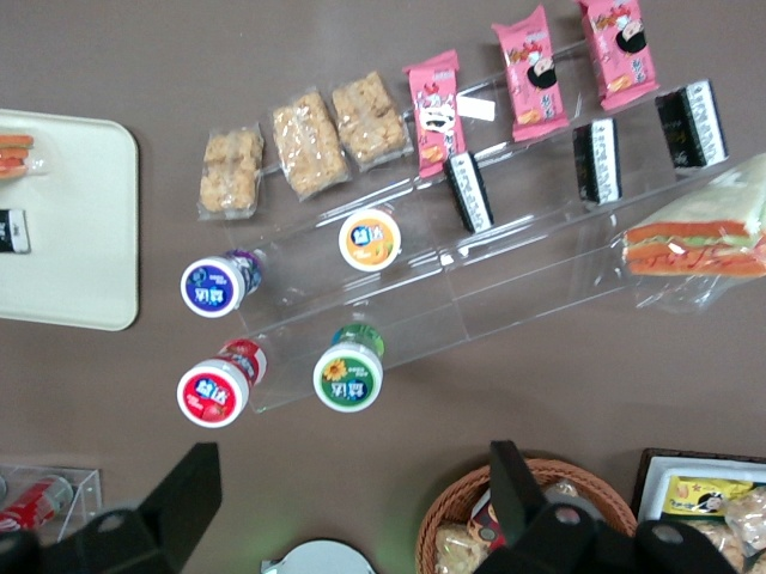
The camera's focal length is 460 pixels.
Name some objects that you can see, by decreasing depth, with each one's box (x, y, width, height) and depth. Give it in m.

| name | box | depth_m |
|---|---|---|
| clear plastic display rack | [0, 464, 102, 80] | 0.662 |
| brown wicker basket | [415, 459, 222, 115] | 0.621 |
| red beverage can | [0, 475, 74, 57] | 0.616 |
| white tray | [638, 457, 128, 66] | 0.604 |
| yellow snack packet | [663, 476, 92, 42] | 0.602 |
| white tray | [0, 110, 138, 221] | 0.601 |
| clear plastic display rack | [226, 43, 496, 370] | 0.575 |
| black wrapped snack | [0, 209, 30, 45] | 0.572 |
| pink snack packet | [403, 50, 63, 128] | 0.480 |
| pink snack packet | [492, 5, 77, 136] | 0.470 |
| pink snack packet | [574, 0, 85, 110] | 0.464 |
| black wrapped snack | [444, 152, 50, 81] | 0.422 |
| black wrapped snack | [573, 118, 49, 89] | 0.415 |
| black wrapped snack | [655, 80, 73, 89] | 0.409 |
| wrapped sandwich | [624, 154, 142, 123] | 0.329 |

